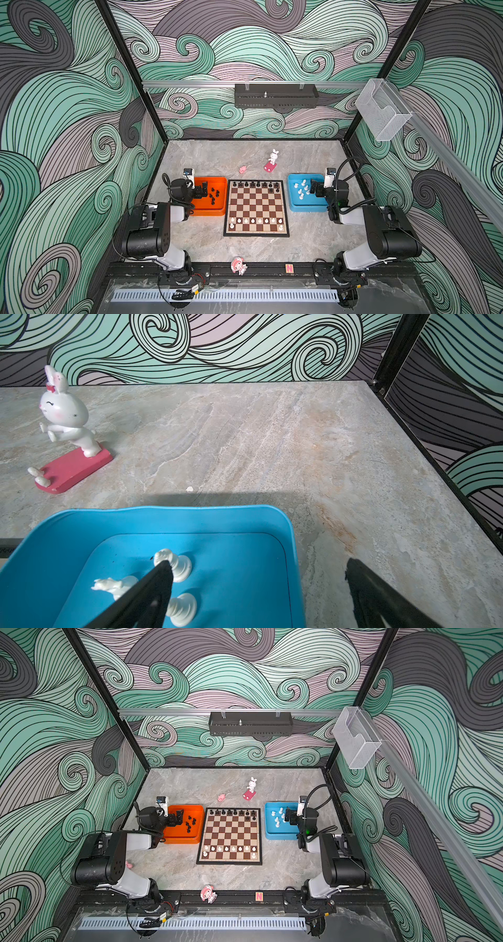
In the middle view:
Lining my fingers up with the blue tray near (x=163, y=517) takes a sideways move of 7.5 centimeters left.
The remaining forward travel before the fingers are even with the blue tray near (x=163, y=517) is 4.9 centimeters.
